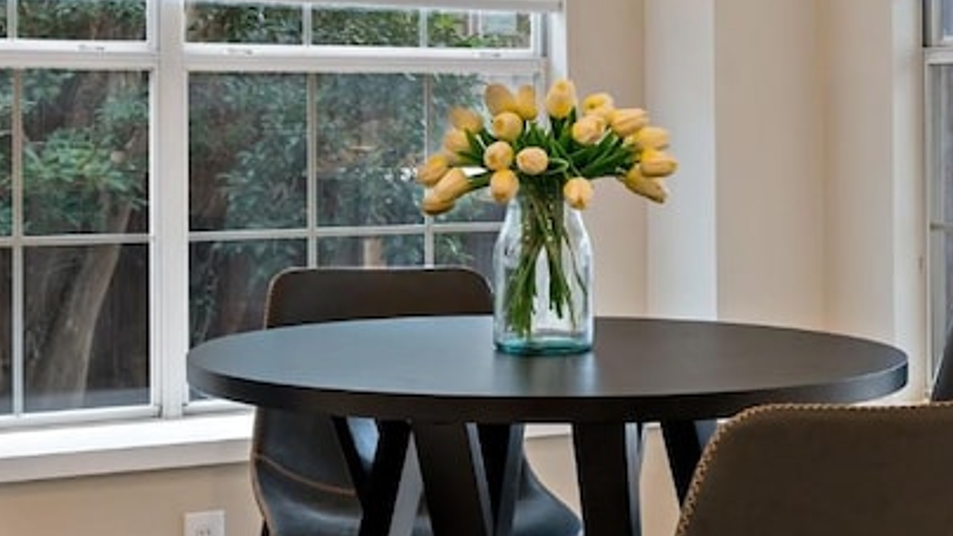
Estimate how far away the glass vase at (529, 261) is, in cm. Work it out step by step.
Edge pixels: (529, 194), (529, 355)
True size ≈ 23.1 cm
Apparent size = 355 − 194 = 161 px
Focal length ≈ 1800 px
Depth = focal length × true size / apparent size = 1800 × 23.1 / 161 = 258.3 cm
